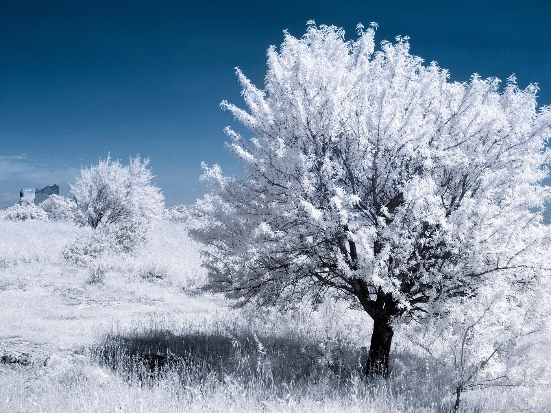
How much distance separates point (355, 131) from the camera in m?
4.90

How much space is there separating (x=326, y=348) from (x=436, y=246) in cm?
378

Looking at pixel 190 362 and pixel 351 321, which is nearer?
pixel 190 362

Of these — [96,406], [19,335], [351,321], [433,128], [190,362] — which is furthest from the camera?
[351,321]

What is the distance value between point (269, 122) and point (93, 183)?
22.8 metres

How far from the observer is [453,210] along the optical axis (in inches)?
200

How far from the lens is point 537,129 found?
16.9ft

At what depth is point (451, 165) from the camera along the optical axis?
509 centimetres

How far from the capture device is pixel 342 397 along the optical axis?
533cm

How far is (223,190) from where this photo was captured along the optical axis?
18.4 feet

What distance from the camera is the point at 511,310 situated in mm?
4688

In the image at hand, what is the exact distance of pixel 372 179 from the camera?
5.20m

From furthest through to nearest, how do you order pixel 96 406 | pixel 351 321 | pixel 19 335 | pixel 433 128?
pixel 351 321 → pixel 19 335 → pixel 433 128 → pixel 96 406

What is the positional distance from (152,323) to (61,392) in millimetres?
4734

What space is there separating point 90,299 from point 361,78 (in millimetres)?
11978

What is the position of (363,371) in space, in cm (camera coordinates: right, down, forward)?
(159, 300, 640)

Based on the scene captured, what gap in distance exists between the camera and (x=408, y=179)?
17.5 ft

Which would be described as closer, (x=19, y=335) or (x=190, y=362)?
(x=190, y=362)

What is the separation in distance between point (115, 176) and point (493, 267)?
24.9 m

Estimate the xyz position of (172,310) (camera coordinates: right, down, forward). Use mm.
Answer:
(-3526, 3553, 12117)

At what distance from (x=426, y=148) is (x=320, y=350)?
5.01m

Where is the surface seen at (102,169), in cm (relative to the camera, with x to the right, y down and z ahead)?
(-1211, -260, 2475)
